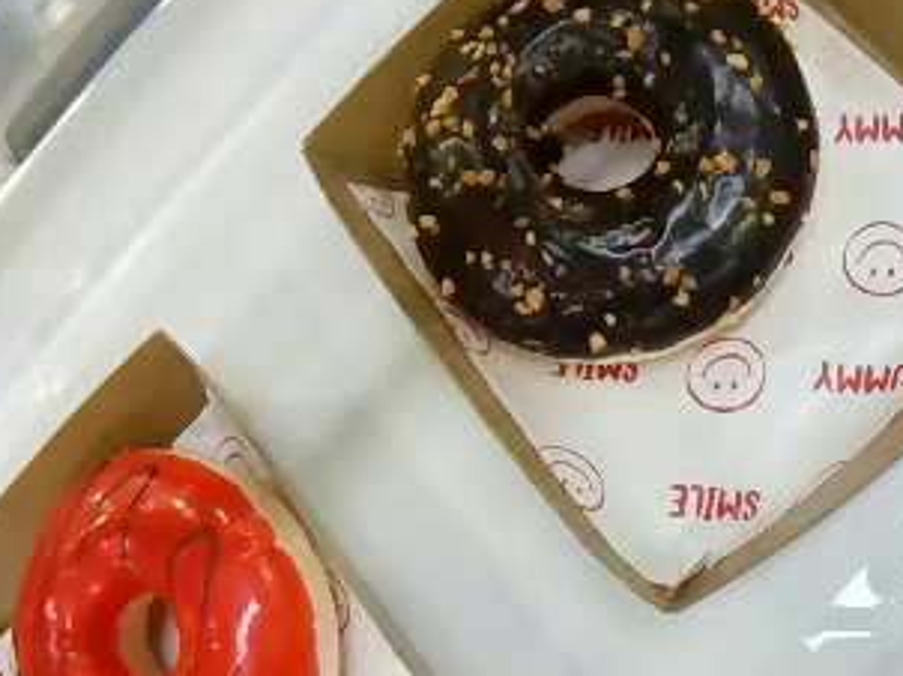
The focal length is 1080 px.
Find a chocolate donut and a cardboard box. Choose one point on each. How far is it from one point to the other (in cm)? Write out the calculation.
Chocolate donut: at (638, 267), depth: about 22.1 cm
Cardboard box: at (150, 396), depth: about 25.6 cm
Gap in the image plane: about 12.4 cm
Depth gap = 25.6 - 22.1 = 3.5 cm
Distance = sqrt(gap in the image plane^2 + depth gap^2) = sqrt(12.4^2 + 3.5^2) = 12.9 cm
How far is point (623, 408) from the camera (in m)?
0.241
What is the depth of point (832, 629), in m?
0.228
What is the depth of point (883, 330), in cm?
23.4
